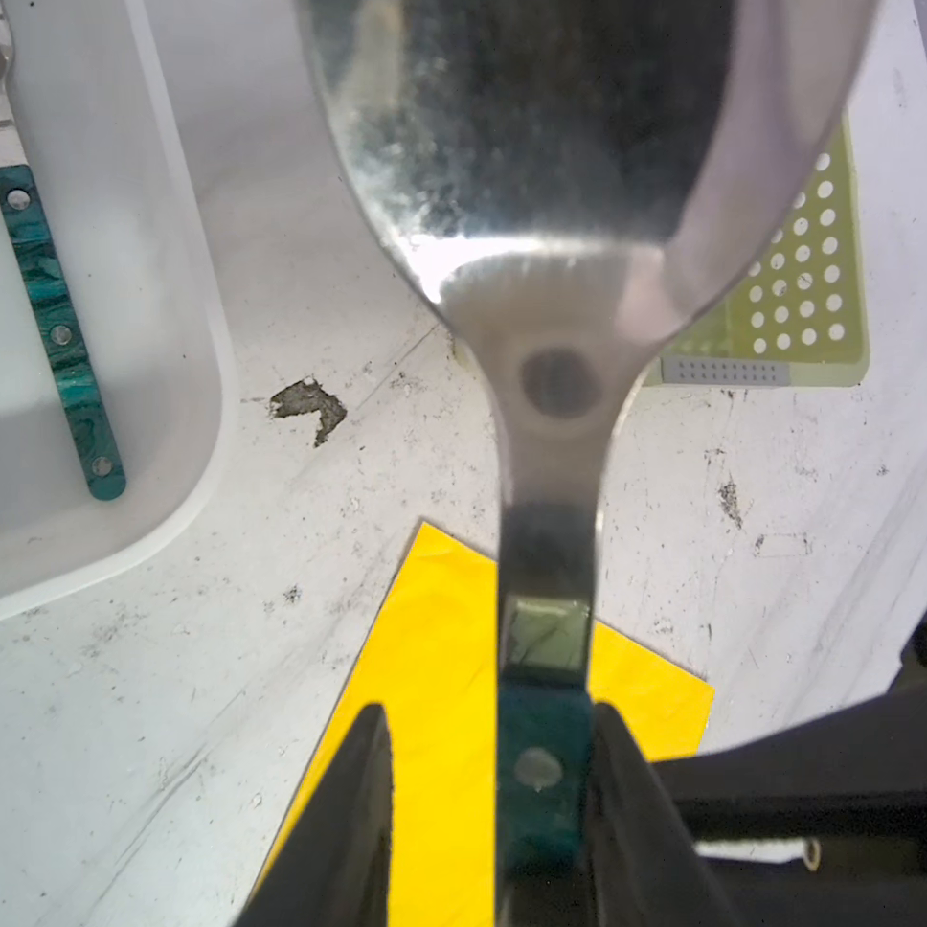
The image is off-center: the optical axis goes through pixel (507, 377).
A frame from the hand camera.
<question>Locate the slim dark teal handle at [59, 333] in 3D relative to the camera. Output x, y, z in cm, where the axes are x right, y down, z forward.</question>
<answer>(-15.3, -1.4, 22.9)</answer>
